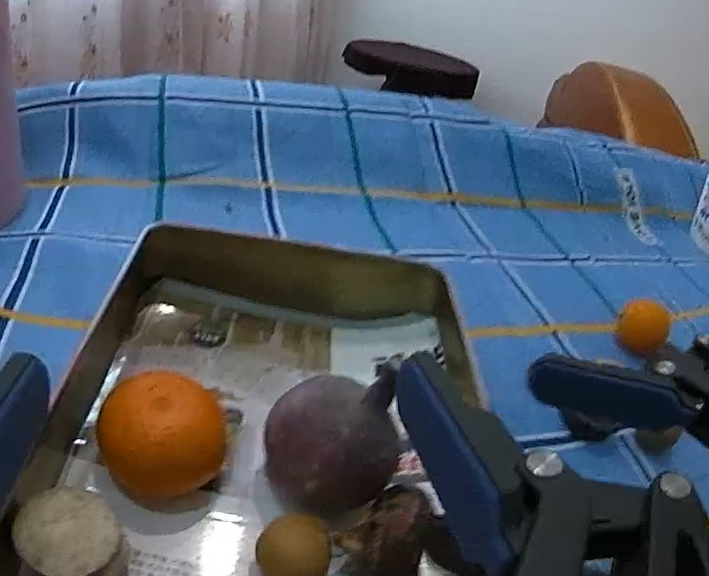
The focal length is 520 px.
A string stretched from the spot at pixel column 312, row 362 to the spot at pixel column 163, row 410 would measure 3.8 inches.
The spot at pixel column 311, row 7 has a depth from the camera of 81.4 inches.
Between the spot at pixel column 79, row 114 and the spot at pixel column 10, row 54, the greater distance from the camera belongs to the spot at pixel column 79, row 114.
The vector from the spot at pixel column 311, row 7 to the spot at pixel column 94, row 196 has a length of 83.1 inches.
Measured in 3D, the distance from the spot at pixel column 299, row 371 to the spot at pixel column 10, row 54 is 10.6 inches.
